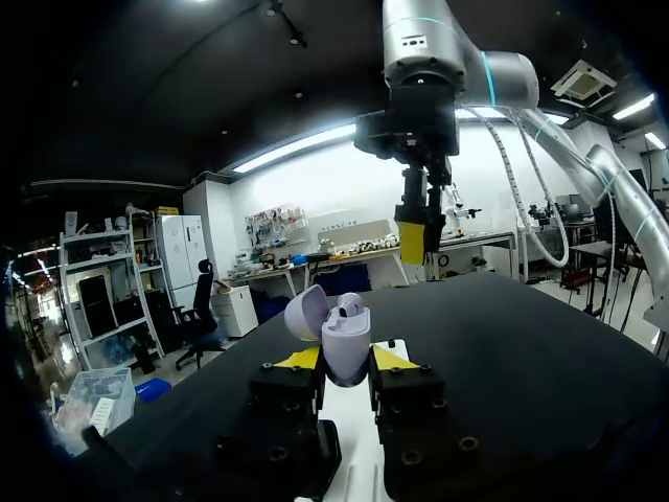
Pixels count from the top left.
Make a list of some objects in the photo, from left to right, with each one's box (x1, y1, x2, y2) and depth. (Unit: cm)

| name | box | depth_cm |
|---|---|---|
| white refrigerator | [156, 215, 207, 310] | 256.9 |
| black office chair | [174, 259, 225, 370] | 183.7 |
| white drawer cabinet | [211, 286, 258, 338] | 244.2 |
| white workbench | [223, 265, 306, 297] | 285.9 |
| white workbench | [304, 247, 410, 290] | 263.1 |
| white earbud | [338, 293, 364, 317] | 11.8 |
| white workbench | [439, 232, 518, 280] | 193.4 |

